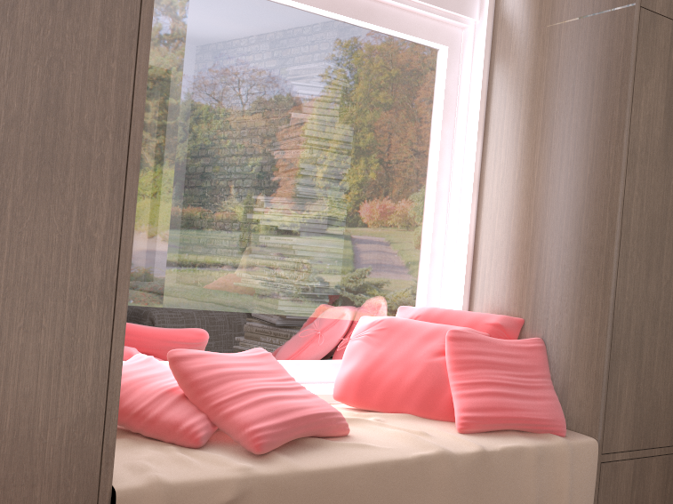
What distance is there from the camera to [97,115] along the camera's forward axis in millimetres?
1457

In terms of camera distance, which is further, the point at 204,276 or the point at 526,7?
the point at 526,7

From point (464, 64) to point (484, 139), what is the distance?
0.29m

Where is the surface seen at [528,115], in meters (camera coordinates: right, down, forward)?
(0.64, -0.45, 2.59)

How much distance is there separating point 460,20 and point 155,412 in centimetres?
173

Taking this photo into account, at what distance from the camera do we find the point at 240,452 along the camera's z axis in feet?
5.91

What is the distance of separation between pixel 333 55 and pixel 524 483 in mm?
1436

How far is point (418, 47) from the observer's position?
2.74 meters

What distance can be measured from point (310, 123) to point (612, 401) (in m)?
1.26

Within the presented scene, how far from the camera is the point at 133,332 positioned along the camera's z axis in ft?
7.38

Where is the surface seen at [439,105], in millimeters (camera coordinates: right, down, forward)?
(369, -524, 2807)

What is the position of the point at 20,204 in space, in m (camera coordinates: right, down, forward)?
(-0.55, -0.08, 1.39)

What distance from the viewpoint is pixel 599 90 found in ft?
7.70

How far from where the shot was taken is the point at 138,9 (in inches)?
58.5

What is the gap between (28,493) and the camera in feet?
4.67

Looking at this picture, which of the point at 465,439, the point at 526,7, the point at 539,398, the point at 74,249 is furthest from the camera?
the point at 526,7

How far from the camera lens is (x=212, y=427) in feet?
6.11

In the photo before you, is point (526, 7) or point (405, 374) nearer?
point (405, 374)

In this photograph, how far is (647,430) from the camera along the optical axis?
239 centimetres

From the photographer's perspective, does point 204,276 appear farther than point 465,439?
Yes

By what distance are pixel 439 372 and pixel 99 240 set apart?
1190mm

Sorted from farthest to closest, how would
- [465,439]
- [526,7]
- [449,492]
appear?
[526,7] > [465,439] > [449,492]

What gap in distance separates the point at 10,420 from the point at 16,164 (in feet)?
1.46
